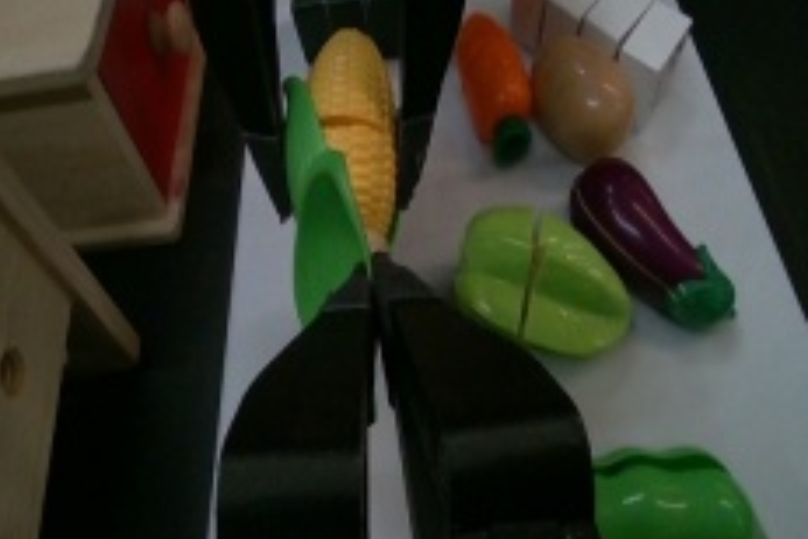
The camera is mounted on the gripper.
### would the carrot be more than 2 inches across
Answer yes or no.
no

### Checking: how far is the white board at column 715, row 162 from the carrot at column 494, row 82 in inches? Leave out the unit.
4.3

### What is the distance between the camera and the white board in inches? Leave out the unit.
10.3

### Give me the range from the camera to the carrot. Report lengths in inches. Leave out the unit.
10.6

